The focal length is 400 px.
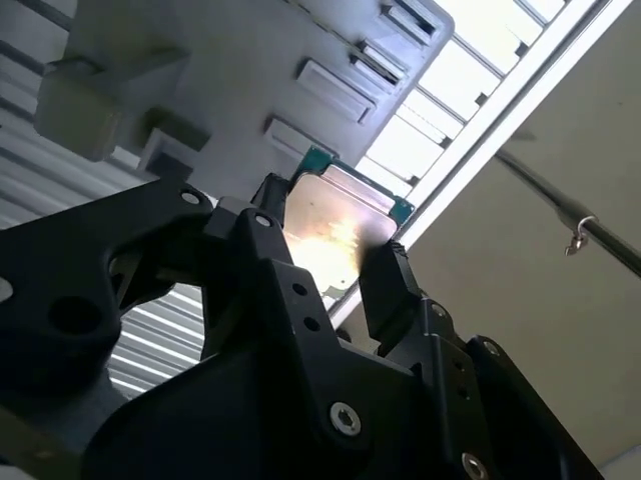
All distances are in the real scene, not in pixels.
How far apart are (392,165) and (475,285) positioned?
4.093 ft

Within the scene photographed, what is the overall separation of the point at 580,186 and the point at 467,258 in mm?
413

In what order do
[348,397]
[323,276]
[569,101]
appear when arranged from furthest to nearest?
[569,101] > [323,276] > [348,397]

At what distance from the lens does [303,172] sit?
133 mm

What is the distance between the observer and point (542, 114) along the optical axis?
44.20 inches

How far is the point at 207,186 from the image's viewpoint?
1.068 ft

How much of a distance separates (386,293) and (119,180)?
0.280m

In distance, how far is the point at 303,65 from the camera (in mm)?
277

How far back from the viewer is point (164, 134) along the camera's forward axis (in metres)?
0.262

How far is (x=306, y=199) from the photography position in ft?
0.442

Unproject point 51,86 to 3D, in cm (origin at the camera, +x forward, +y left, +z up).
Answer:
(15.1, 10.4, 5.9)

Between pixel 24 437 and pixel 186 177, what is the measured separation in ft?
0.909

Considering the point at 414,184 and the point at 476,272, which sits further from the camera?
the point at 476,272

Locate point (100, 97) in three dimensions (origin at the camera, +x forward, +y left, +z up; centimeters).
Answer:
(15.7, 8.8, 5.7)

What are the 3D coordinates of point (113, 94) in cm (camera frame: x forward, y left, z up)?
(16.4, 8.6, 6.0)

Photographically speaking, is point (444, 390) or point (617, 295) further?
point (617, 295)

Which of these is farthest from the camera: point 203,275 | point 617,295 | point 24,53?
point 617,295

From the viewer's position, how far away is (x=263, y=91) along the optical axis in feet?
0.939

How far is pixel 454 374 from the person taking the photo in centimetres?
8.7

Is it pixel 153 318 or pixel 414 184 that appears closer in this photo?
pixel 414 184

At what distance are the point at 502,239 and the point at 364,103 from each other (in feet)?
3.969

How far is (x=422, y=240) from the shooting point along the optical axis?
1336 millimetres

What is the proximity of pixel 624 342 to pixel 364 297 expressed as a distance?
197.3cm
